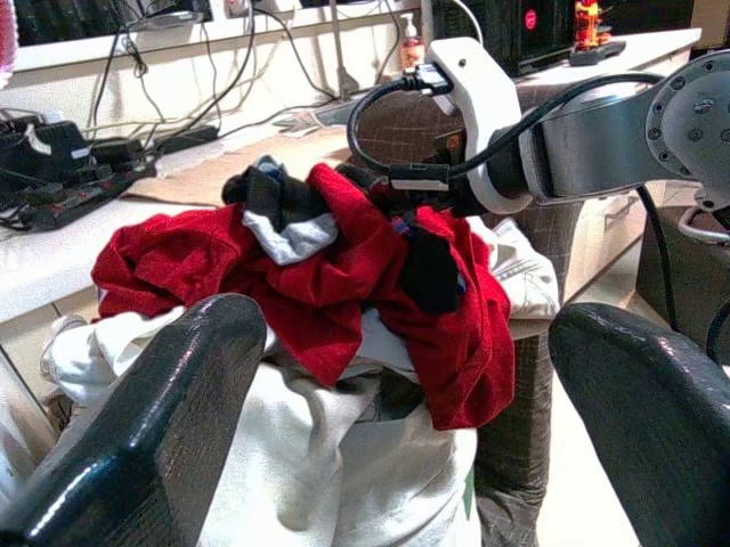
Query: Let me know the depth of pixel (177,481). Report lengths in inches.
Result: Pixel (177,481) appears at a camera distance of 2.5 in.
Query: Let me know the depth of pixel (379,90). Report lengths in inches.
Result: Pixel (379,90) appears at a camera distance of 11.6 in.
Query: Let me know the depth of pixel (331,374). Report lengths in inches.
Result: Pixel (331,374) appears at a camera distance of 11.9 in.
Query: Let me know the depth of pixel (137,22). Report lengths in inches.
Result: Pixel (137,22) appears at a camera distance of 34.5 in.
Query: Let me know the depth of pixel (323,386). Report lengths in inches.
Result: Pixel (323,386) appears at a camera distance of 12.1 in.
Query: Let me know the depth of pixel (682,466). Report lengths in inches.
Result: Pixel (682,466) appears at a camera distance of 2.5 in.
